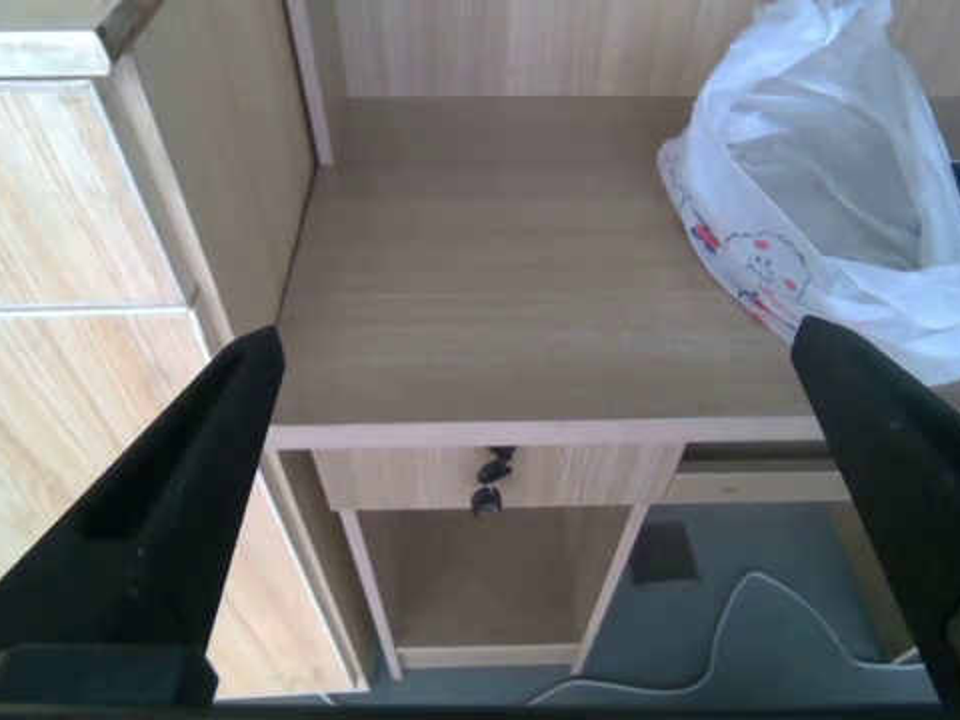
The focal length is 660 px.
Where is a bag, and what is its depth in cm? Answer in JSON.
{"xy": [837, 181], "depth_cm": 62.4}
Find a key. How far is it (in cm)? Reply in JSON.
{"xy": [487, 477], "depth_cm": 50.5}
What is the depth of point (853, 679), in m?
1.021
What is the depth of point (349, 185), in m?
0.637
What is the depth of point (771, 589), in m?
1.102
